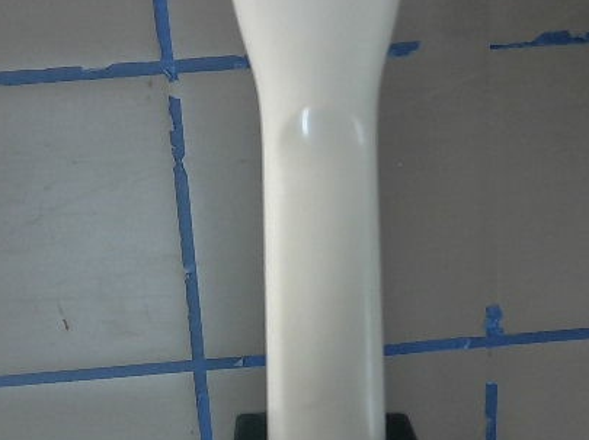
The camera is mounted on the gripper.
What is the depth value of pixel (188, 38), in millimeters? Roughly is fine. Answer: 486 millimeters
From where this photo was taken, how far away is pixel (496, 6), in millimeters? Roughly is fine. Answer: 496 millimeters
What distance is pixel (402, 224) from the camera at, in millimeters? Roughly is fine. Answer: 530 millimeters
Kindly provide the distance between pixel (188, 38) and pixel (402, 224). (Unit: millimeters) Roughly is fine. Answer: 215 millimeters
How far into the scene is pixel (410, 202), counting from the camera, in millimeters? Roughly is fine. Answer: 526 millimeters
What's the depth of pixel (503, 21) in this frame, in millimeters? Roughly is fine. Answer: 499 millimeters
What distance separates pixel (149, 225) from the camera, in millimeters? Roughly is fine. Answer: 517 millimeters
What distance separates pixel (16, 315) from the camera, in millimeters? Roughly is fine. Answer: 526 millimeters
